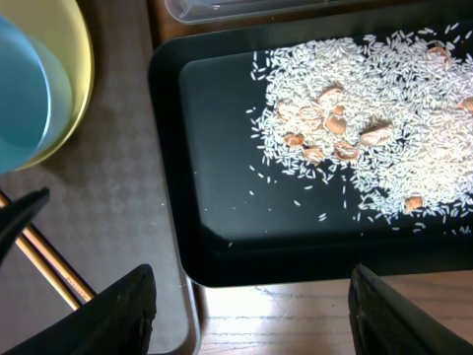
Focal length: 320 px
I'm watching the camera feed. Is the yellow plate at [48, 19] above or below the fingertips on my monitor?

above

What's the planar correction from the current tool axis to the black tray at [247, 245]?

0.1 cm to the left, 10.2 cm down

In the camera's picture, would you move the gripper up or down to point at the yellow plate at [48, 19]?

up

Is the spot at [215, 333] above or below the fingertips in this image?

below

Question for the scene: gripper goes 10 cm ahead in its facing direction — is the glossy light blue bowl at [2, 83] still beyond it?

yep

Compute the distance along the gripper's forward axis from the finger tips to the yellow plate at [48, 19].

about 20.8 cm

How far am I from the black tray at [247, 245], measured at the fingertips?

about 19.0 cm

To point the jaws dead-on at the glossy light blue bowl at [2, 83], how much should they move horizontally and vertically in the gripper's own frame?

21.0 cm to the left, 3.1 cm up

